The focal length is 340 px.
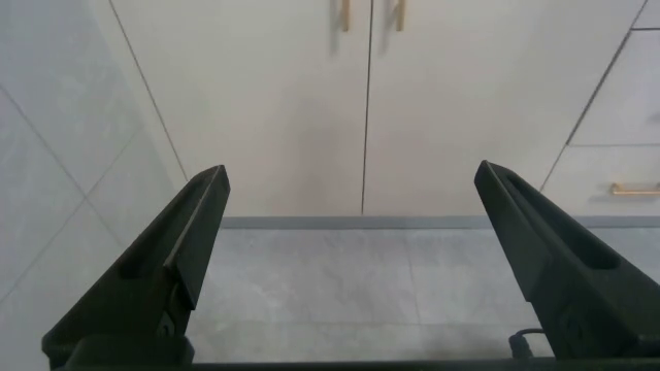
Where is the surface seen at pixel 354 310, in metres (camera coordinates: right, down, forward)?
(0.053, 0.259, 0.706)

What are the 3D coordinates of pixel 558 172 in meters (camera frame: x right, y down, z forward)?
(0.458, -0.030, 0.666)

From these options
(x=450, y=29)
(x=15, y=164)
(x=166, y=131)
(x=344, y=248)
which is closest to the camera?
(x=15, y=164)

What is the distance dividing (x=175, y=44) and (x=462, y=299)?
0.721 metres

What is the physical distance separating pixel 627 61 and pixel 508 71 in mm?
179

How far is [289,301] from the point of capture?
72.6cm

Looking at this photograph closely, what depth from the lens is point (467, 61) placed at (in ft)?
1.680

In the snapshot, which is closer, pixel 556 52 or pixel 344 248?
pixel 556 52

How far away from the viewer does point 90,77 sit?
476mm

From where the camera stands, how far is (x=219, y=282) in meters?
0.755

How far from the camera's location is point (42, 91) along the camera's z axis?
1.341ft

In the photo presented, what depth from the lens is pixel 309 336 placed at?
2.209 feet

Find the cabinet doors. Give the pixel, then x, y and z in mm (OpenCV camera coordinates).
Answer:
[309, 103], at (-32, -141, 561)

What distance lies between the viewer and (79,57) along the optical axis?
45.7cm

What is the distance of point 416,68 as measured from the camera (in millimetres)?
520

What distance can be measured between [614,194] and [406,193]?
1.437 feet

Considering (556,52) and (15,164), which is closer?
(15,164)

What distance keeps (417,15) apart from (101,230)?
56.9cm
